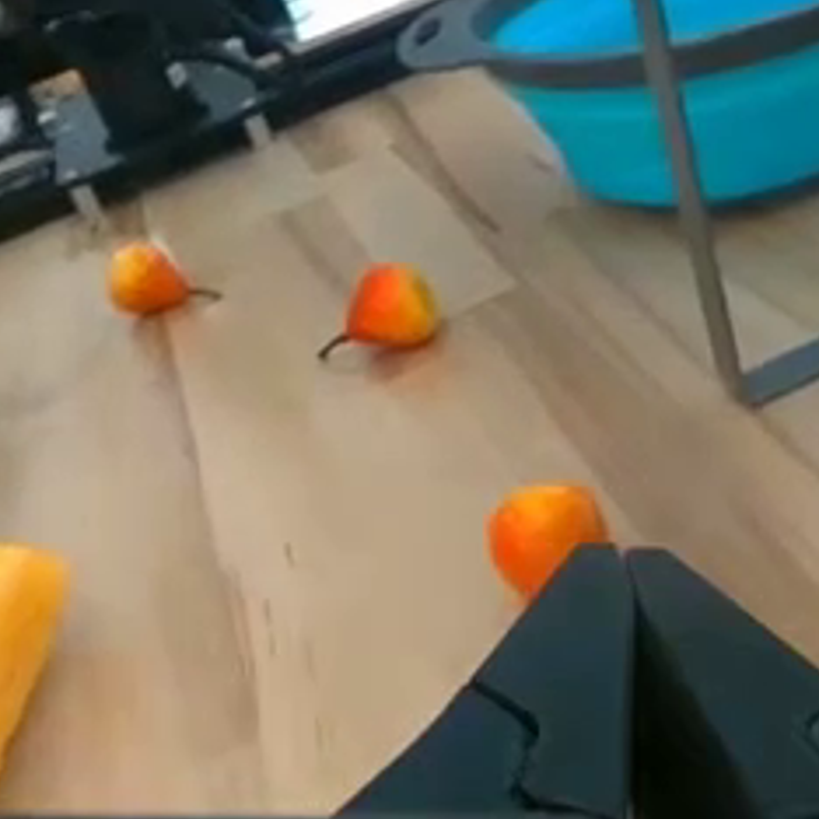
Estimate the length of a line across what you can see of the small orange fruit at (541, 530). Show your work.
Actual size ≈ 2.9 cm
Endpoints: (498, 564), (590, 494)
Size in pixels = sqrt((590 - 498)^2 + (564 - 494)^2) = 116 px
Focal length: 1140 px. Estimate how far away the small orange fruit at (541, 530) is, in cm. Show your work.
Distance from the camera = focal length * actual size / size in pixels = 1140 * 2.9 / 116 = 28.5 cm
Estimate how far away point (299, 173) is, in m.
0.617
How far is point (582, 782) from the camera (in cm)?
6.3
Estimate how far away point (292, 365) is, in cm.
44.1
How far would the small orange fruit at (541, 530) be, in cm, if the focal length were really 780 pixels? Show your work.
Distance from the camera = focal length * actual size / size in pixels = 780 * 2.9 / 116 = 19.5 cm
